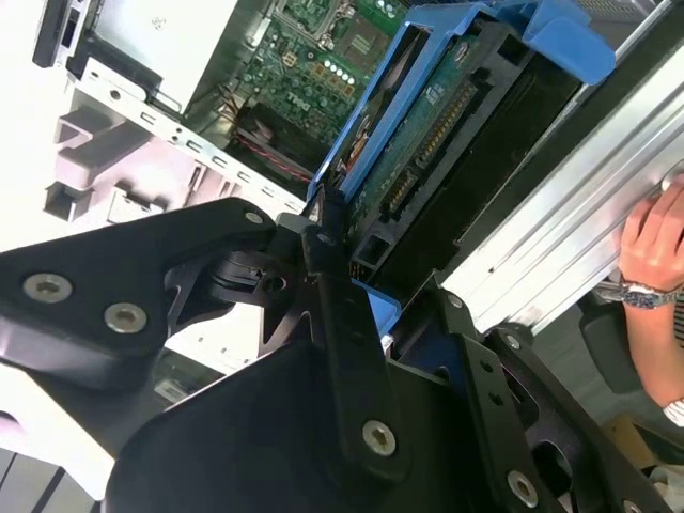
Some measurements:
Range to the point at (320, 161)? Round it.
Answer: Close to 40 centimetres.
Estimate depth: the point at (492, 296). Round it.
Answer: Around 61 centimetres.
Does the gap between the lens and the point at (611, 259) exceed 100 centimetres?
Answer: No
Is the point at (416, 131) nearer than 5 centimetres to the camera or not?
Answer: No
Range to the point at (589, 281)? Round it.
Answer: 59 centimetres or so.
